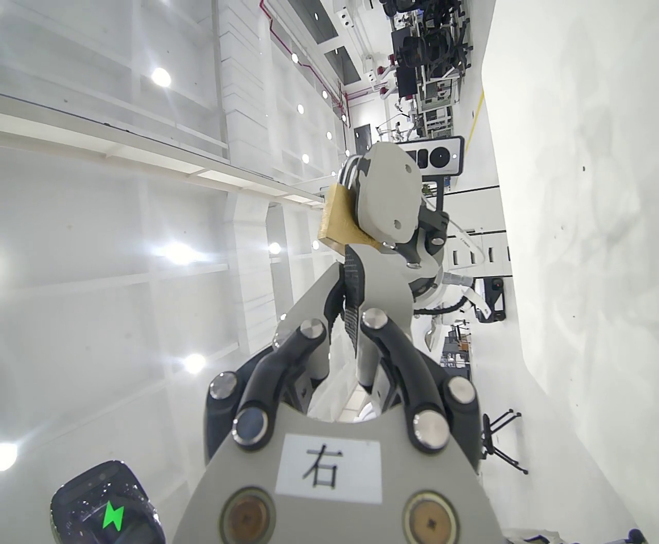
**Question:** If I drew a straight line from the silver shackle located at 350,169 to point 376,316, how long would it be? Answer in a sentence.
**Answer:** I'd say 8cm.

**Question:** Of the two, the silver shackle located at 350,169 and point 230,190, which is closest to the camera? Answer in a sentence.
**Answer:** It's the silver shackle located at 350,169.

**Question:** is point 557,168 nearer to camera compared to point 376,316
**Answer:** No.

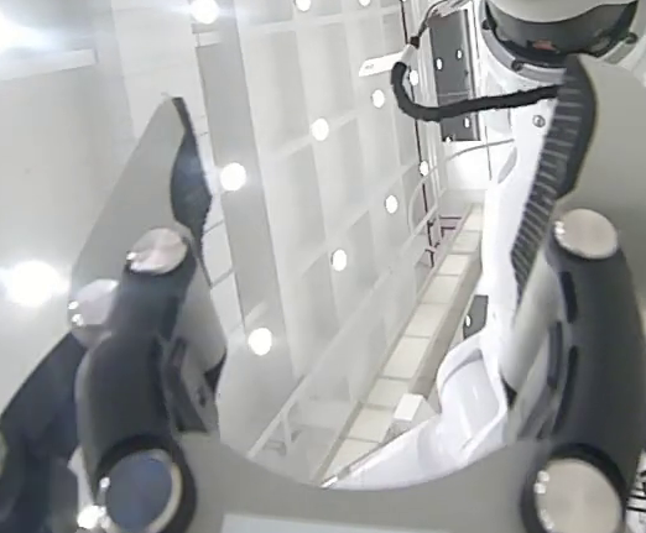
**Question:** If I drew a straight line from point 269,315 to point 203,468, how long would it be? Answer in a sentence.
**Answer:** I'd say 510cm.

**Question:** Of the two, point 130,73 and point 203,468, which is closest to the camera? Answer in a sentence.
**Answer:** It's point 203,468.

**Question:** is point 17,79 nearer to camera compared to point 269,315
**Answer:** Yes.

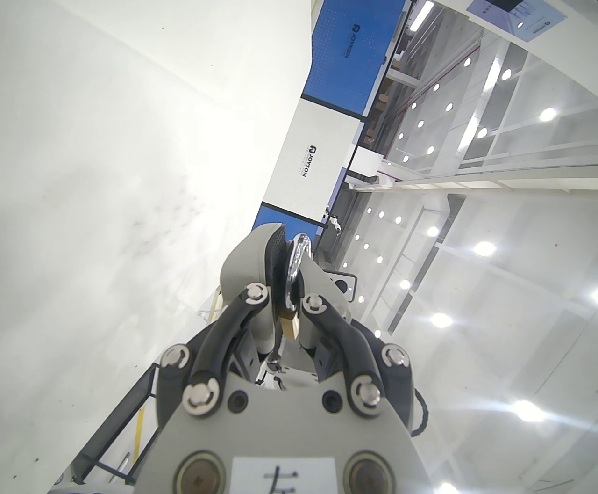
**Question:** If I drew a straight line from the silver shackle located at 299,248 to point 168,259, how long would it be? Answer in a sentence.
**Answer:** I'd say 18cm.

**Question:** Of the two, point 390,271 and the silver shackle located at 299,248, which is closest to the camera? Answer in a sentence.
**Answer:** It's the silver shackle located at 299,248.

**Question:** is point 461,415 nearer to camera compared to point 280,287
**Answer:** No.

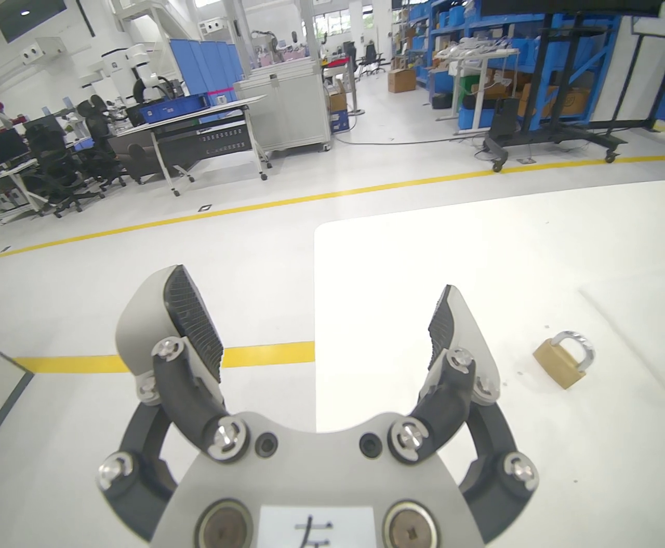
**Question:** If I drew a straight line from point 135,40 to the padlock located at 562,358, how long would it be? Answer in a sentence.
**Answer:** I'd say 615cm.

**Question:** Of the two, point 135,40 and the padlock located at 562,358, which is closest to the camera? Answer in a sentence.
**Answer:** It's the padlock located at 562,358.

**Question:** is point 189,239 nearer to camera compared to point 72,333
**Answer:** No.

